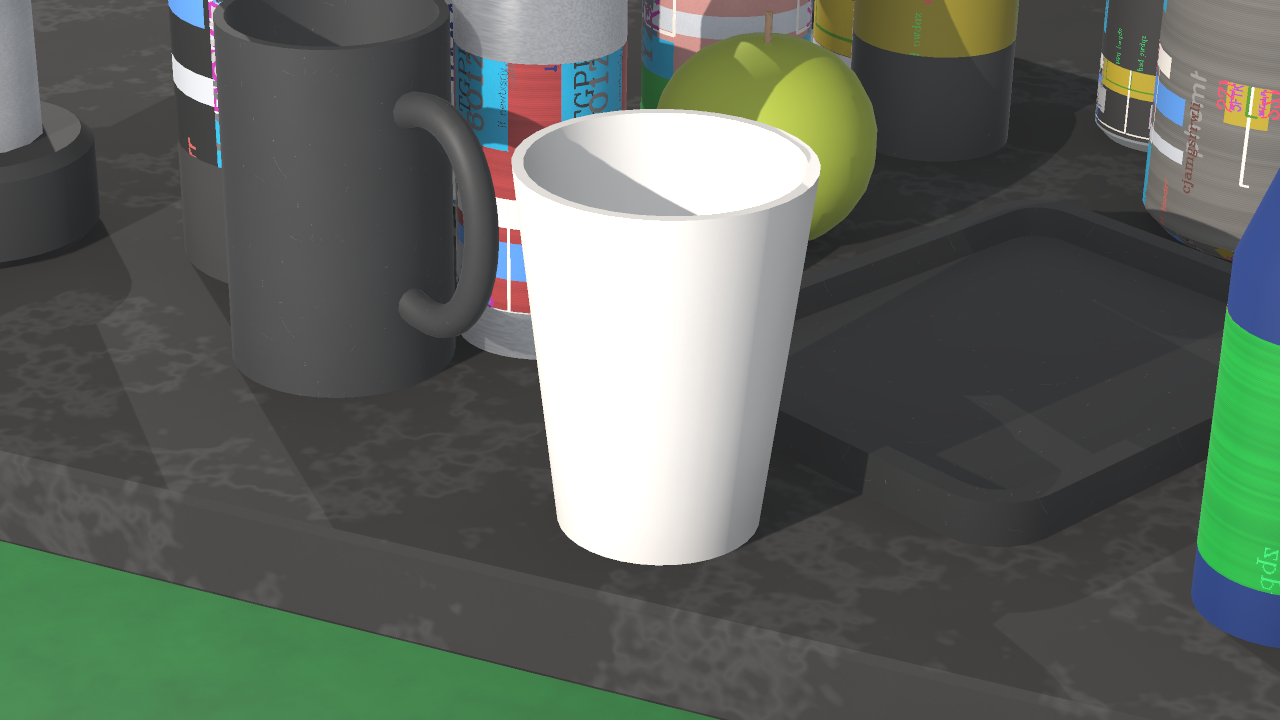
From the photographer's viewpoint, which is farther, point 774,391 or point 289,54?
point 289,54

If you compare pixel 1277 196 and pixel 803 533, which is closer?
pixel 1277 196

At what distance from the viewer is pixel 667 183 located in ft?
2.265

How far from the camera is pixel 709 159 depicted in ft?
2.251

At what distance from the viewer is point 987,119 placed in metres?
0.939

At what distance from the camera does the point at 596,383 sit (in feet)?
2.119

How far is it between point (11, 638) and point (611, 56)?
126.8 centimetres

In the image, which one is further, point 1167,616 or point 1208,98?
point 1208,98

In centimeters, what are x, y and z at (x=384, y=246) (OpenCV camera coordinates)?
(-7.4, -3.3, 74.0)

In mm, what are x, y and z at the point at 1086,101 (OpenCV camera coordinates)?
(174, -101, 1000)

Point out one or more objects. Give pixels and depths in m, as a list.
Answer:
- mug [347,194]: 0.729 m

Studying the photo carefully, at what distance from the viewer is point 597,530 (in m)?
0.671

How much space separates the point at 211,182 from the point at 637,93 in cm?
23.2

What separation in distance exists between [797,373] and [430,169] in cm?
12.6

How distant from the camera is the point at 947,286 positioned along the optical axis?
0.829 m

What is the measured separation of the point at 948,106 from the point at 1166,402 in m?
0.208

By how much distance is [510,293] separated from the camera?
2.539ft

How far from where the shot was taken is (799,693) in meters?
0.644
